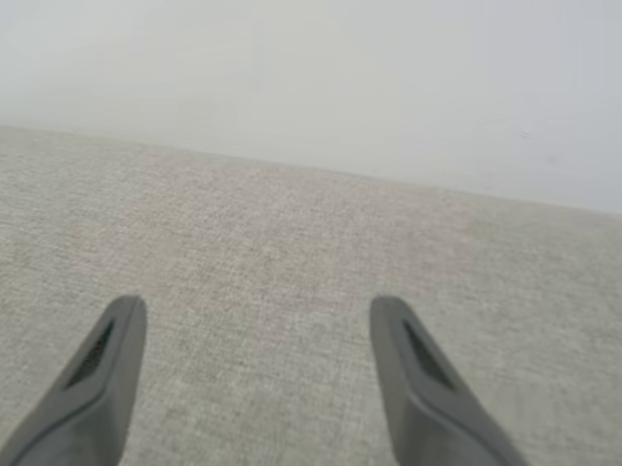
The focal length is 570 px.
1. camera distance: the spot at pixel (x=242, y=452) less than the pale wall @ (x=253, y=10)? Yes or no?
yes
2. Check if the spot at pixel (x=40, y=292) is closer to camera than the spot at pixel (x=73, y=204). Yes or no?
yes
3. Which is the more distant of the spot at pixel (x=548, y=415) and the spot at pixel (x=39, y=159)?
the spot at pixel (x=39, y=159)
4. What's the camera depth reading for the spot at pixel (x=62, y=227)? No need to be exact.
~8 inches
